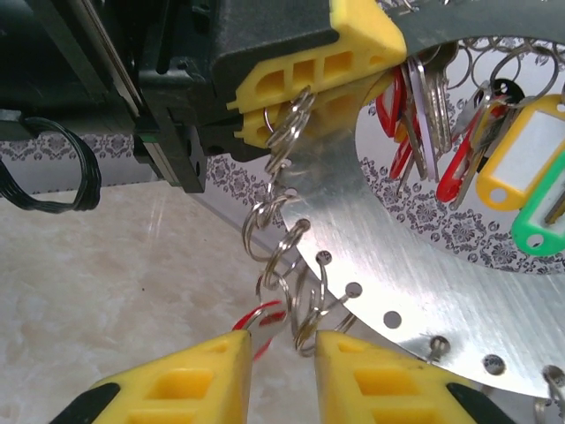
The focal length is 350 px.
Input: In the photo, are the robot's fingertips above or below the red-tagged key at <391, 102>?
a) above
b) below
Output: b
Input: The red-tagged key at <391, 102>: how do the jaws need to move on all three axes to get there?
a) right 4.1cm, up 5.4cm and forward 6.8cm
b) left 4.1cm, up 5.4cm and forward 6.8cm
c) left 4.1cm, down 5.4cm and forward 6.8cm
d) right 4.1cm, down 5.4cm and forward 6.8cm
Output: a
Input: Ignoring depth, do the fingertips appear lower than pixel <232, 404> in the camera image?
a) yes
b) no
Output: b
